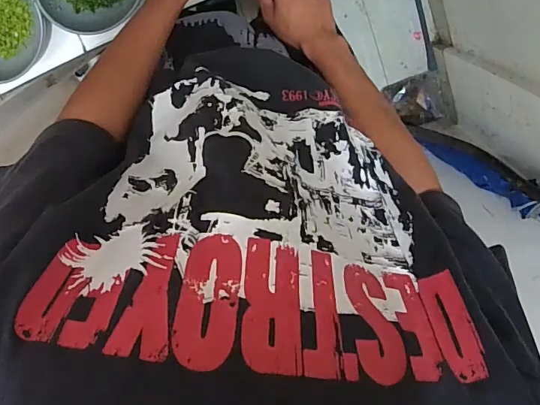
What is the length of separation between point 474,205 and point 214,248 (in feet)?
3.523

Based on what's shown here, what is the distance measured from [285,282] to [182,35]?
402 mm

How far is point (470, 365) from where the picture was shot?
0.808 feet

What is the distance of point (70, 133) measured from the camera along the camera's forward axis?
14.93 inches

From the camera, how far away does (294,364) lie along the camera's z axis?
22.0 cm

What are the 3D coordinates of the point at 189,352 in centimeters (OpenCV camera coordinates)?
(-3.6, 7.4, 21.5)

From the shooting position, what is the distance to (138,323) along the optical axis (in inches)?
8.71

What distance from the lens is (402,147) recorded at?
1.532 feet

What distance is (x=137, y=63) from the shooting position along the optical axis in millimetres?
437

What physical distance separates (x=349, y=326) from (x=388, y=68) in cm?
143.9

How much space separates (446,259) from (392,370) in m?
0.115

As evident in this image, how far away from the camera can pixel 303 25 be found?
0.547 m

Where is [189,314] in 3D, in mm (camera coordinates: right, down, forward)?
(-40, 58, 232)

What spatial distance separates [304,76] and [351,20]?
116.5cm

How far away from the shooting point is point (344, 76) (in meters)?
0.511

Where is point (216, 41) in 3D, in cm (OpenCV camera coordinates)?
(-6.1, -19.5, 53.4)

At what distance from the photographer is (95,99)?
1.319ft
